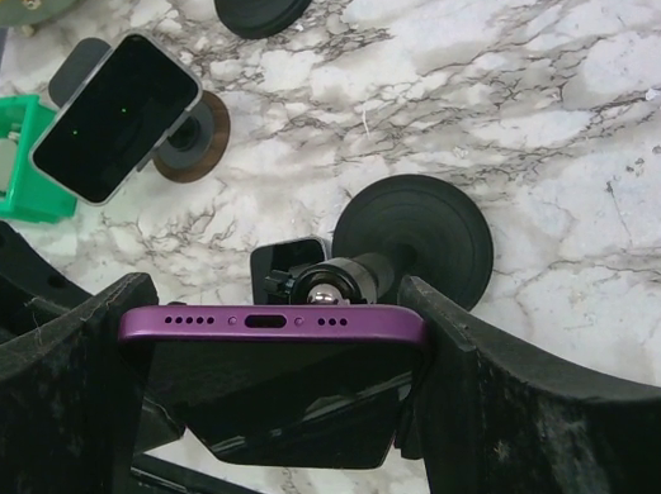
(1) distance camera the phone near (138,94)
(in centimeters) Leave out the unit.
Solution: 39.8
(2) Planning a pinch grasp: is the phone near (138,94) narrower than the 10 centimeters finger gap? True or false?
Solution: True.
